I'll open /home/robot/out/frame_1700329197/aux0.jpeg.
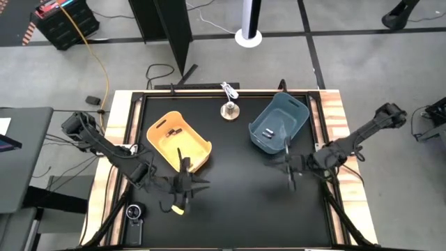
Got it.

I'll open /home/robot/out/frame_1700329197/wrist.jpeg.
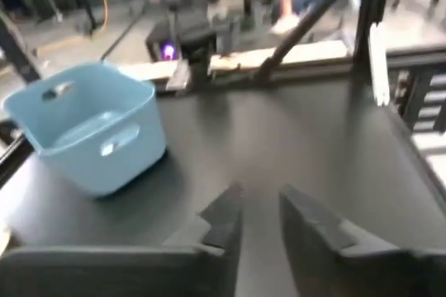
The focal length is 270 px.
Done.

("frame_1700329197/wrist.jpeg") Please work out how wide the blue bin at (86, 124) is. 8.0 in
